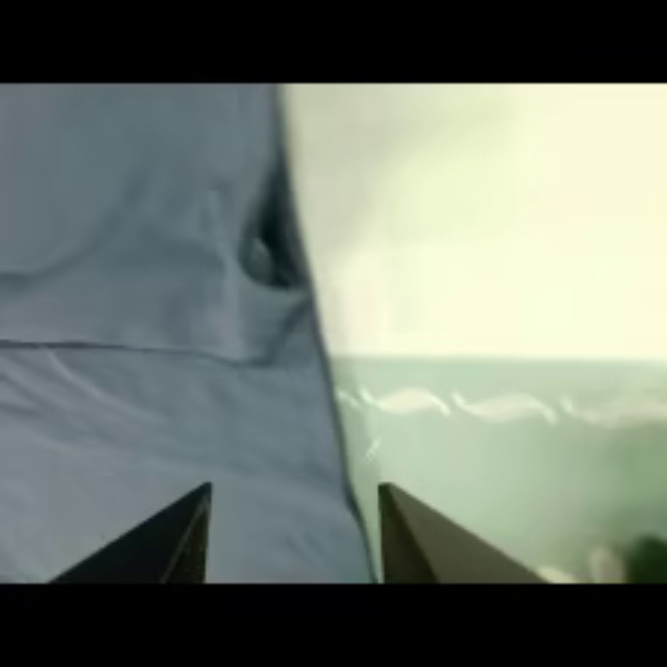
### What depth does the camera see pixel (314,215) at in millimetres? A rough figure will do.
approximately 236mm

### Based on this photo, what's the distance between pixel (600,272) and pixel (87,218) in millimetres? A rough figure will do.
approximately 200mm

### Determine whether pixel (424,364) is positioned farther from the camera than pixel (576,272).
yes

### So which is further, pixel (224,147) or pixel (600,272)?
pixel (224,147)

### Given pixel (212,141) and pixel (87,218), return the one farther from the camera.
pixel (87,218)

